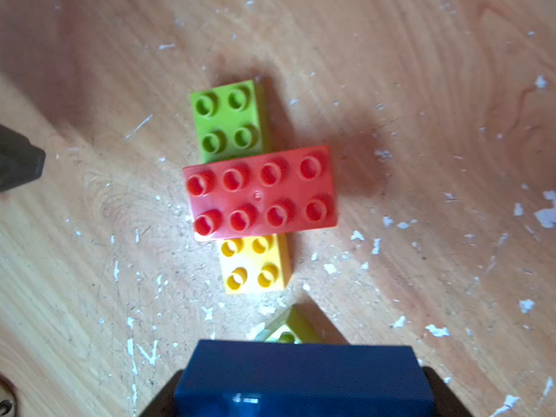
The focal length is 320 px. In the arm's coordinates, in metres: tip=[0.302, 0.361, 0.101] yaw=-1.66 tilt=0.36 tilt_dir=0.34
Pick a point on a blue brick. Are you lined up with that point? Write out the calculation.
Blue brick: pixel (274, 404)
Spot straight below the gripper: (307, 387)
Gap right in the picture: about -0.003 m
Gap up in the picture: about 0.013 m (measured in the arm's xy plane; from this camera angle, the point appears below the landing spot)
Picture right, in the arm's axes = (cos(yaw), sin(yaw)) = (cos(-1.66), sin(-1.66)) = (-0.089, -0.996)
Picture up, in the arm's axes = (-sin(yaw), cos(yaw)) = (0.996, -0.089)
Move = gap right * picture right + gap up * picture up = -0.003 * (-0.089, -0.996) + 0.013 * (0.996, -0.089) = (0.013, 0.002) m
Target = tip + move = (0.302, 0.361) + (0.013, 0.002) = (0.315, 0.363) m
Distance to move = sqrt(0.013^2 + 0.002^2) = 0.013 m
Lined up (within 0.02 m)? 0.013 < 0.02, so yes
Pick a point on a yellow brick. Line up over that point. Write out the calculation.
Yellow brick: pixel (255, 263)
Spot straight below the gripper: (307, 387)
Gap right in the picture: about -0.035 m
Gap up in the picture: about 0.014 m
Picture right, in the arm's axes = (cos(yaw), sin(yaw)) = (cos(-1.66), sin(-1.66)) = (-0.089, -0.996)
Picture up, in the arm's axes = (-sin(yaw), cos(yaw)) = (0.996, -0.089)
Move = gap right * picture right + gap up * picture up = -0.035 * (-0.089, -0.996) + 0.014 * (0.996, -0.089) = (0.017, 0.034) m
Target = tip + move = (0.302, 0.361) + (0.017, 0.034) = (0.319, 0.395) m
Distance to move = sqrt(0.017^2 + 0.034^2) = 0.038 m
Lined up before moving (within 0.02 m)? 0.038 >= 0.02, so no
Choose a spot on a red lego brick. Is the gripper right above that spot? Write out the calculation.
Red lego brick: pixel (262, 195)
Spot straight below the gripper: (307, 387)
Gap right in the picture: about -0.025 m
Gap up in the picture: about 0.048 m
Picture right, in the arm's axes = (cos(yaw), sin(yaw)) = (cos(-1.66), sin(-1.66)) = (-0.089, -0.996)
Picture up, in the arm's axes = (-sin(yaw), cos(yaw)) = (0.996, -0.089)
Move = gap right * picture right + gap up * picture up = -0.025 * (-0.089, -0.996) + 0.048 * (0.996, -0.089) = (0.050, 0.021) m
Target = tip + move = (0.302, 0.361) + (0.050, 0.021) = (0.352, 0.382) m
Distance to move = sqrt(0.050^2 + 0.021^2) = 0.054 m
Lined up (within 0.02 m)? 0.054 >= 0.02, so no
